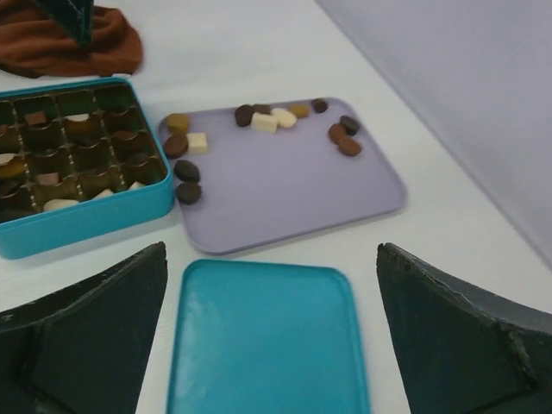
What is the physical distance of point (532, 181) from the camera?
0.53 metres

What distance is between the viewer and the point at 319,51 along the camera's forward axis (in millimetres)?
693

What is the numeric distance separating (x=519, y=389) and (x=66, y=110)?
1.674 ft

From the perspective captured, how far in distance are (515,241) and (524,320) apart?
1.731 feet

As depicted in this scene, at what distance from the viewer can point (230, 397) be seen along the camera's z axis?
0.33 meters

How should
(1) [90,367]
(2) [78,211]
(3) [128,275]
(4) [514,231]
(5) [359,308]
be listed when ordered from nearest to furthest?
(1) [90,367] < (3) [128,275] < (2) [78,211] < (5) [359,308] < (4) [514,231]

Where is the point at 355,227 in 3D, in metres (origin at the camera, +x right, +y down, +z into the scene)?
(0.101, 0.026, 0.474)

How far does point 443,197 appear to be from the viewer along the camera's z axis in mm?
536

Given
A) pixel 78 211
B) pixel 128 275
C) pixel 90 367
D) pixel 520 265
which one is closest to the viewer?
pixel 90 367

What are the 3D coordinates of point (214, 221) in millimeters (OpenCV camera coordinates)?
(-72, 17, 436)

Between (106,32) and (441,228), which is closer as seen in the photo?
(441,228)

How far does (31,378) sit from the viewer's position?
66mm

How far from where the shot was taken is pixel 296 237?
1.467ft

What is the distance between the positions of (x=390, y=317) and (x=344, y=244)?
0.33 meters

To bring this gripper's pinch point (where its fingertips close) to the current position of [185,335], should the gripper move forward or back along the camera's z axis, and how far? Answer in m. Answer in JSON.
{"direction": "forward", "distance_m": 0.208}

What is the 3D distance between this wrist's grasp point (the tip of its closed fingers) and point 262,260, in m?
0.28

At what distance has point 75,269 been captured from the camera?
0.37 meters

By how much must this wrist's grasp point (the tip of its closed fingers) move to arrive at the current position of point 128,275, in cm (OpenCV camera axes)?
(-4.1, 0.3, -4.1)

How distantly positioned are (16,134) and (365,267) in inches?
16.59

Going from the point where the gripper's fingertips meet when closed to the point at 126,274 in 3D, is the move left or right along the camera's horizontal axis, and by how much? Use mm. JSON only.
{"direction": "left", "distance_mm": 41}

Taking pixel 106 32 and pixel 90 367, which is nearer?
pixel 90 367

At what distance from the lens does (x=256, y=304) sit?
15.28 inches

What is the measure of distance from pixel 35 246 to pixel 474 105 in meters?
0.62

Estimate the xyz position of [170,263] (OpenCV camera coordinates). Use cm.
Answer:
(-11.3, 6.0, 39.8)

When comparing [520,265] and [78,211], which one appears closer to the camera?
[78,211]

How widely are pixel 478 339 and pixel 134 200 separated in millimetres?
361

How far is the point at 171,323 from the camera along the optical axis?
1.187 ft
